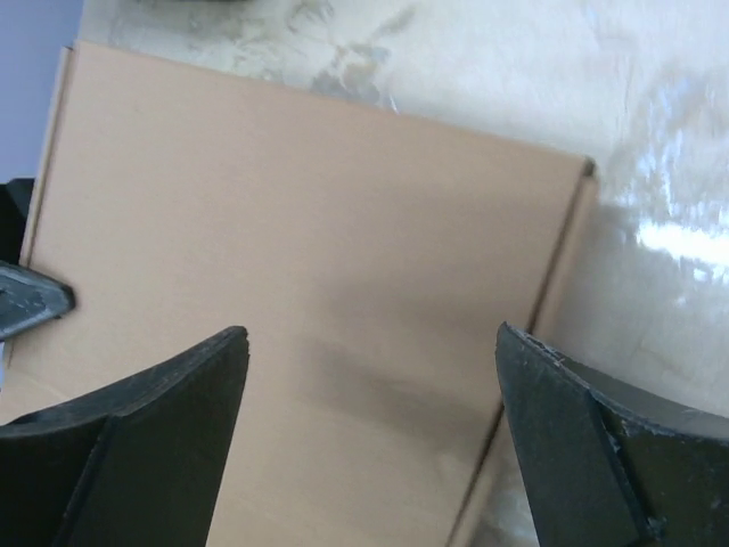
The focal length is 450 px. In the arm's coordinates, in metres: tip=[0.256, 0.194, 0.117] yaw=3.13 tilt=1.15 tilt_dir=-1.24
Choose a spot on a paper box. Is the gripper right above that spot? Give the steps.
Paper box: pixel (373, 239)
Spot straight below the gripper: (433, 336)
Gap right in the image ≈ -0.019 m
Gap up in the image ≈ 0.041 m
Image right, in the arm's axes = (cos(yaw), sin(yaw)) = (cos(3.13), sin(3.13)) = (-1.000, 0.012)
Image up, in the arm's axes = (-sin(yaw), cos(yaw)) = (-0.012, -1.000)
Move = gap right · image right + gap up · image up = -0.019 · (-1.000, 0.012) + 0.041 · (-0.012, -1.000) = (0.019, -0.041) m
Goal = tip + move = (0.256, 0.194) + (0.019, -0.041) = (0.275, 0.153) m
Length of the move = √(0.019² + (-0.041)²) = 0.045 m
Lined up (within 0.02 m)? 0.045 ≥ 0.02, so no
